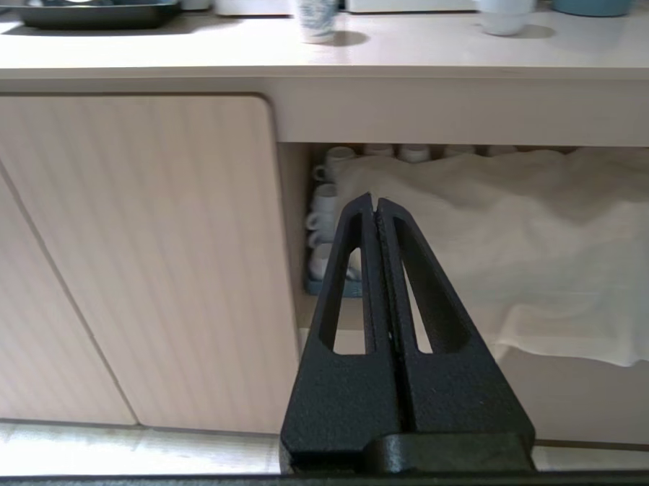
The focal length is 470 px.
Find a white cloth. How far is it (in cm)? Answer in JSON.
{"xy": [582, 239], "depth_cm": 81.4}
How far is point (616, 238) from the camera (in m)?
0.805
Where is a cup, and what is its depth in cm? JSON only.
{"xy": [315, 27], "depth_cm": 62.0}
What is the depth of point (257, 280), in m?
0.785
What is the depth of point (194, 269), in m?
0.781
